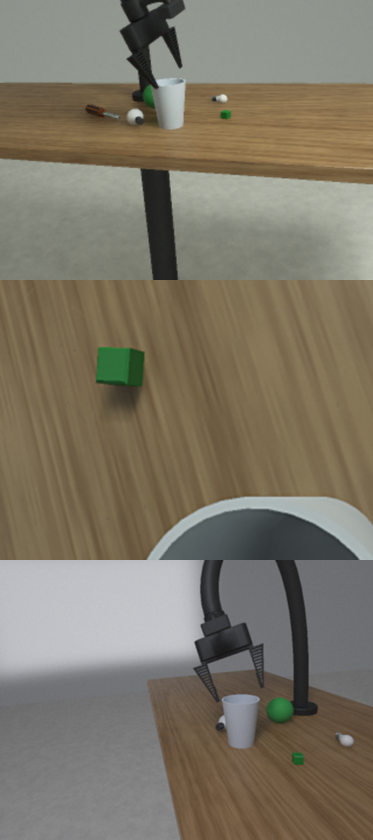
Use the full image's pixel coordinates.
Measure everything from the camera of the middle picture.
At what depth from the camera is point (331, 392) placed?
0.774ft

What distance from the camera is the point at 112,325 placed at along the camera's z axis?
0.283m

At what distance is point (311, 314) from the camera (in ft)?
0.787

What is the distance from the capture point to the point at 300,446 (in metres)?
0.241

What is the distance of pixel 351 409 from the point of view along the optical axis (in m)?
0.232

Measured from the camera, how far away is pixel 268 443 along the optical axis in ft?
0.812

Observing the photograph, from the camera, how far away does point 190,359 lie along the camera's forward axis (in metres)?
0.264
